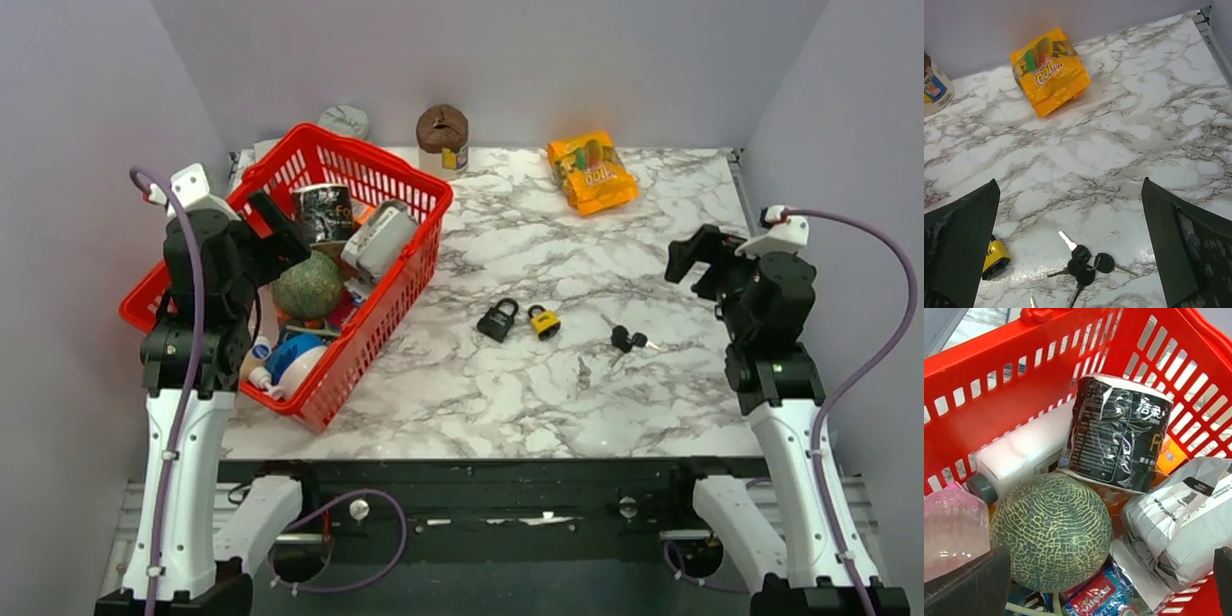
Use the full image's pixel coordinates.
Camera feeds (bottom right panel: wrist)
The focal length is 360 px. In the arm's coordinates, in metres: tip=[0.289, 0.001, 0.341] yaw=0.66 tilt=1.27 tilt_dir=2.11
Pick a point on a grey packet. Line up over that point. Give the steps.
Grey packet: at (1193, 519)
Going straight down, the gripper lands at: (1038, 608)
Offset right in the image ≈ 0.131 m
Offset up in the image ≈ 0.079 m
Image right, in the arm's axes = (cos(yaw), sin(yaw)) = (cos(0.66), sin(0.66)) = (0.790, 0.613)
Image up, in the arm's axes = (-sin(yaw), cos(yaw)) = (-0.613, 0.790)
Move = offset right · image right + offset up · image up = 0.131 · (0.790, 0.613) + 0.079 · (-0.613, 0.790) = (0.055, 0.143) m
New position = tip + move = (0.289, 0.001) + (0.055, 0.143) = (0.344, 0.144) m
Length of the move = √(0.055² + 0.143²) = 0.153 m
Lined up before moving (within 0.02 m)? 0.153 ≥ 0.02, so no
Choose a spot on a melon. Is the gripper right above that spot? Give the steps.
Melon: at (1051, 531)
Going straight down, the gripper lands at: (1038, 608)
Offset right in the image ≈ -0.003 m
Offset up in the image ≈ 0.058 m
Image right, in the arm's axes = (cos(yaw), sin(yaw)) = (cos(0.66), sin(0.66)) = (0.790, 0.613)
Image up, in the arm's axes = (-sin(yaw), cos(yaw)) = (-0.613, 0.790)
Move = offset right · image right + offset up · image up = -0.003 · (0.790, 0.613) + 0.058 · (-0.613, 0.790) = (-0.038, 0.044) m
New position = tip + move = (0.289, 0.001) + (-0.038, 0.044) = (0.251, 0.045) m
Length of the move = √((-0.038)² + 0.044²) = 0.058 m
Lined up (within 0.02 m)? 0.058 ≥ 0.02, so no
